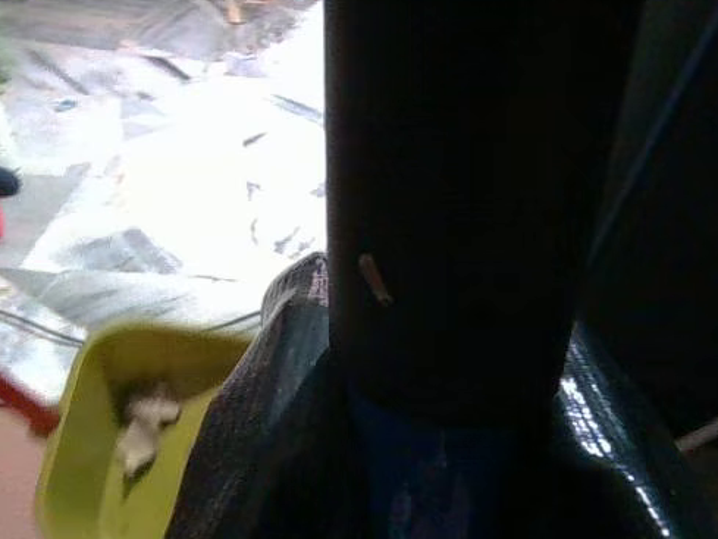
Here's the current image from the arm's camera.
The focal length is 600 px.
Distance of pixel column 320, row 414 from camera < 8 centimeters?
yes
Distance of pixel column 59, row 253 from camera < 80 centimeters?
no
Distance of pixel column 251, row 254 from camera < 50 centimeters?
no
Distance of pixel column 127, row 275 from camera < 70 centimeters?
no
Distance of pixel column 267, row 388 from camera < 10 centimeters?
yes
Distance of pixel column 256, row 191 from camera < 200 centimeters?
yes
